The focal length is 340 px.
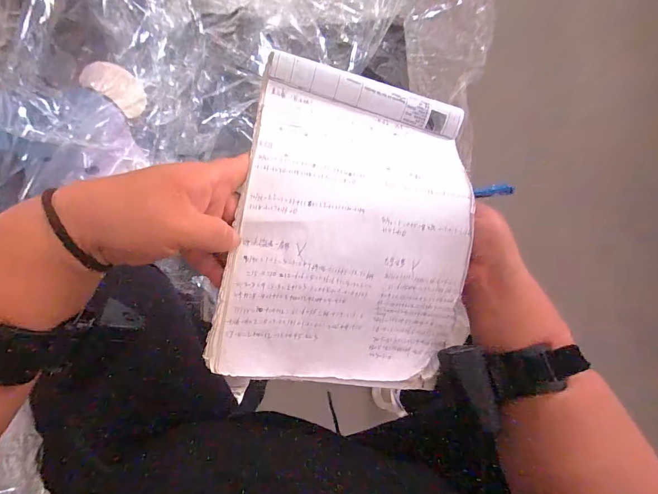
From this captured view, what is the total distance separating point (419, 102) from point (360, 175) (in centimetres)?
13.0

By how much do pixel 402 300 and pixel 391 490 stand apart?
0.546 feet

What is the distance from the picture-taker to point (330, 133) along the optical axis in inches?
12.53

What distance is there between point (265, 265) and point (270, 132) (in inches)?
4.60

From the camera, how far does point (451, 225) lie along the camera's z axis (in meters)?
0.307

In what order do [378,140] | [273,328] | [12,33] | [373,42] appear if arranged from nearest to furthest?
[273,328], [378,140], [12,33], [373,42]

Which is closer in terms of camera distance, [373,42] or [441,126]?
[441,126]

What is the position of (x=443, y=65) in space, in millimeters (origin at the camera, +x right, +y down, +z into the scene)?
(281, -443, 827)

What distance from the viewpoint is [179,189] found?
21.2 centimetres

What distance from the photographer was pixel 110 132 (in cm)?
50.0

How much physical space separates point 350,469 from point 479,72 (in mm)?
885

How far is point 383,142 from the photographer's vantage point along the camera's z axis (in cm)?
33.6

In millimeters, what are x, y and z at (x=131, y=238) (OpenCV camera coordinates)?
(-118, -5, 203)

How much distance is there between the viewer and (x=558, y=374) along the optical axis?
27.0 centimetres

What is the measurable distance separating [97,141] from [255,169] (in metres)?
0.361

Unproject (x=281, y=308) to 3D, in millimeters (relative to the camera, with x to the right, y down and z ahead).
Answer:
(-38, 49, 268)

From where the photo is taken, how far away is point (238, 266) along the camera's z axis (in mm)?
258

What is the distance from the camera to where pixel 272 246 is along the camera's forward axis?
0.871ft

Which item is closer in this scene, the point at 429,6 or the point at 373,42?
the point at 373,42

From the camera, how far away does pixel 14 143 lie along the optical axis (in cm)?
45.3

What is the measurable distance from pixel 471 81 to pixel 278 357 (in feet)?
2.689

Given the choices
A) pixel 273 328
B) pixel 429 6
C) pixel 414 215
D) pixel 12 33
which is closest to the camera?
pixel 273 328

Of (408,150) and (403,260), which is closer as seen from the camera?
(403,260)
